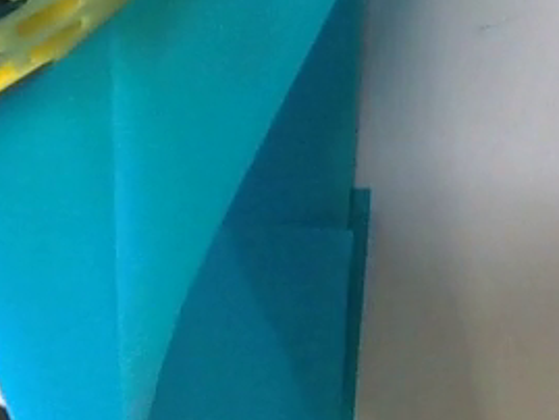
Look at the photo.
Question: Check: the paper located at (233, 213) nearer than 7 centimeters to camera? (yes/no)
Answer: No

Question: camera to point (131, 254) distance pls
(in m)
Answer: Maybe 0.115 meters.

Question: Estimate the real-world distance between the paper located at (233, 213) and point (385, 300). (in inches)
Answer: Roughly 0.9 inches.

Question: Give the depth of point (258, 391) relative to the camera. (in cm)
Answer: The camera is 10.3 centimeters from point (258, 391).

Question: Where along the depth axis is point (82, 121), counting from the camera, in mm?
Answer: Approximately 130 millimeters.

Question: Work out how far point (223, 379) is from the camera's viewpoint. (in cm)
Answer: Depth: 10.3 centimeters.

